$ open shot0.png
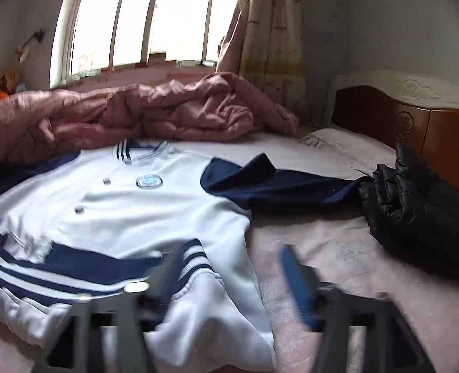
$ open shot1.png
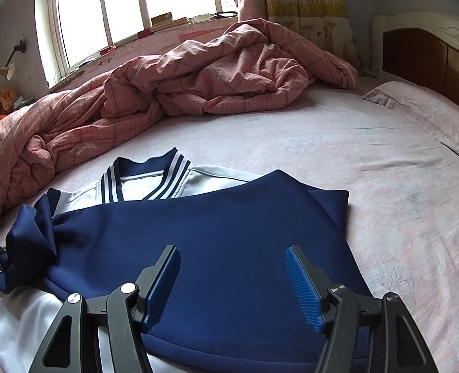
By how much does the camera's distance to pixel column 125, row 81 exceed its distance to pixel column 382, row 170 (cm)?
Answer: 19.5 centimeters
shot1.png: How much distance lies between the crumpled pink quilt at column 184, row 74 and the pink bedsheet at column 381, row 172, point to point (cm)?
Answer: 54.9 centimeters
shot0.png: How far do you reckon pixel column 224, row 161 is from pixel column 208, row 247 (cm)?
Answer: 32.6 centimeters
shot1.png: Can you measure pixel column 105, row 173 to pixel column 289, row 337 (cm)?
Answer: 38.4 centimeters
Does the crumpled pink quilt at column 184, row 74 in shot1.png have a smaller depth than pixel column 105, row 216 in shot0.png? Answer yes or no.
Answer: No
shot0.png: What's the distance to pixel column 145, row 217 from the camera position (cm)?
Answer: 28.5 centimeters
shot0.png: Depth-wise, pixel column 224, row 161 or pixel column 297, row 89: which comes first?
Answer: Pixel column 224, row 161
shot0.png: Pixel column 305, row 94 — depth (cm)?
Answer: 111.0 centimeters
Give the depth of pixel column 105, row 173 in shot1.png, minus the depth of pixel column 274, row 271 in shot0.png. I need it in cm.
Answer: 12.1 centimeters
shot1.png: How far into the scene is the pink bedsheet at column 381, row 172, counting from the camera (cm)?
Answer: 25.7 centimeters
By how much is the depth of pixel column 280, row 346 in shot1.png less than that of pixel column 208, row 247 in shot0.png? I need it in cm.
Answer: 11.2 centimeters
